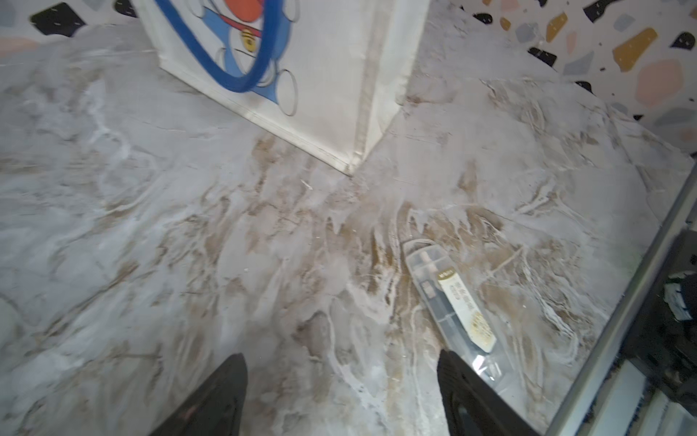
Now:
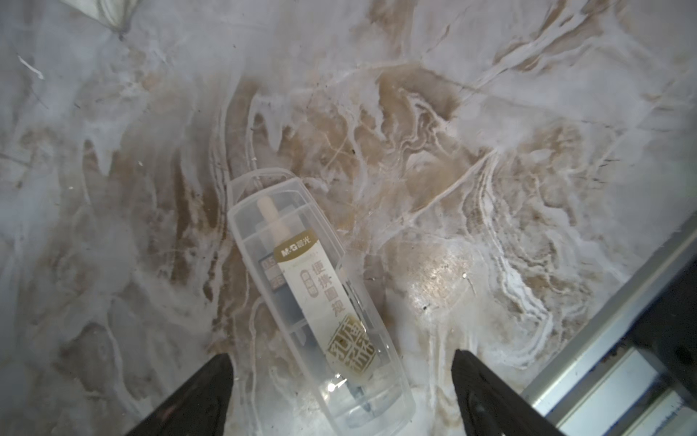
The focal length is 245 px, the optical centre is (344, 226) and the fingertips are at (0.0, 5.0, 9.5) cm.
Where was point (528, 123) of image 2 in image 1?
[537, 236]
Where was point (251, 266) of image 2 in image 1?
[417, 285]
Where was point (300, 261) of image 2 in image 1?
[449, 280]
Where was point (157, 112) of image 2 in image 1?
[364, 209]
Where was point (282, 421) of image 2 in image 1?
[433, 389]
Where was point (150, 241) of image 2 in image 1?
[357, 268]
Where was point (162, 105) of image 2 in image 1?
[366, 207]
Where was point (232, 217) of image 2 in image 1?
[406, 259]
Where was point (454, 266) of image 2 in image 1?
[518, 300]
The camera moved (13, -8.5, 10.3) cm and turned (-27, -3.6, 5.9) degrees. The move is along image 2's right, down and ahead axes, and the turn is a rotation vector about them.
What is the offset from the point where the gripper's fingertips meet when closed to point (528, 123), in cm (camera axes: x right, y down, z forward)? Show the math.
Match in image 1: (537, 236)
Lens distortion: small
With the camera's turn undone = (537, 236) rotated by (27, 3.6, -5.9) degrees = (584, 84)
Parallax in x = 584 - 528 = 56 px
Pixels from centre = 584 - 344 = 240 px
Depth = (focal length * move right - pixels from centre * move ahead) / parallax = (245 * 13 - 240 * 10.3) / 56 = (3185 - 2472) / 56 = 713 / 56 = 12.7 cm
Right of the camera ~ 9.6 cm
Down from the camera ~ -5.0 cm
From the fingertips = (right, down, depth) - fingertips = (9.6, -5.0, 12.7) - (0.0, 5.0, 9.5) = (9.6, -10.0, 3.2) cm
If I closed now, would that point be between the fingertips? no
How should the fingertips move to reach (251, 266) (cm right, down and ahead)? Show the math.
Match in image 1: (417, 285)
Lens distortion: small
With the camera's turn undone = (417, 285) rotated by (27, 3.6, -5.9) degrees = (435, 159)
Parallax in x = 435 - 251 = 184 px
Pixels from centre = 435 - 344 = 91 px
Depth = (focal length * move right - pixels from centre * move ahead) / parallax = (245 * 13 - 91 * 10.3) / 184 = (3185 - 937.3) / 184 = 2247.7 / 184 = 12.2 cm
Right of the camera = (x - centre x) * depth / focal length = (251 - 344) * 12.2 / 245 = -4.6 cm
Down from the camera = (y - centre y) * depth / focal length = (266 - 226) * 12.2 / 245 = 2.0 cm
From the fingertips = (right, down, depth) - fingertips = (-4.6, 2.0, 12.2) - (0.0, 5.0, 9.5) = (-4.6, -3.0, 2.7) cm
If I closed now, would that point be between the fingertips? no
